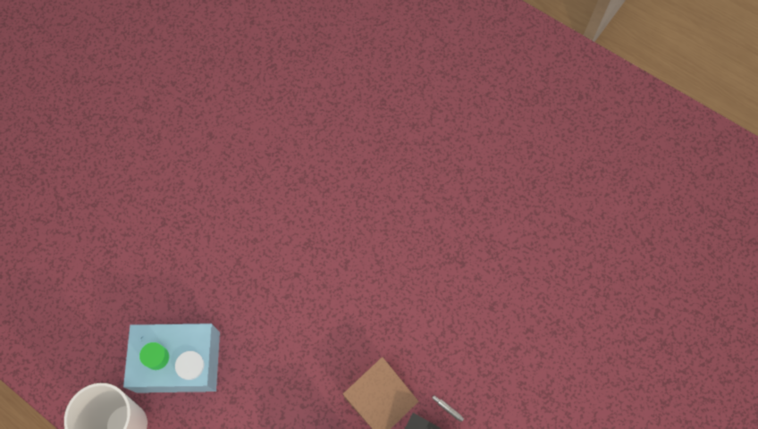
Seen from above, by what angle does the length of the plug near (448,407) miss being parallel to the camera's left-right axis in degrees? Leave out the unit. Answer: 39
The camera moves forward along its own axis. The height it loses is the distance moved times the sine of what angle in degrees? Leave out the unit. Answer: 69
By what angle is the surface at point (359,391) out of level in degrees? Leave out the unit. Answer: 32
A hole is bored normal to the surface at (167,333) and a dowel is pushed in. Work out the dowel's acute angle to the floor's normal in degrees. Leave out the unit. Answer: 0
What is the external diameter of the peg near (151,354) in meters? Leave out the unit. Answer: 0.034
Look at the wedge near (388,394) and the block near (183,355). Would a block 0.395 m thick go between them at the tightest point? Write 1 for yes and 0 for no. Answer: 0
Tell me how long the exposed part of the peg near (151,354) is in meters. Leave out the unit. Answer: 0.024
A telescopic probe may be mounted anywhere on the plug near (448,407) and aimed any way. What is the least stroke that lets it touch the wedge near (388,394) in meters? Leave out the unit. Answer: 0.019
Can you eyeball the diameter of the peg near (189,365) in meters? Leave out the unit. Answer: 0.038
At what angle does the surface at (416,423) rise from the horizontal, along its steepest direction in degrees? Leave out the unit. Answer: 27
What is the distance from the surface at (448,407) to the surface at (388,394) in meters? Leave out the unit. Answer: 0.085
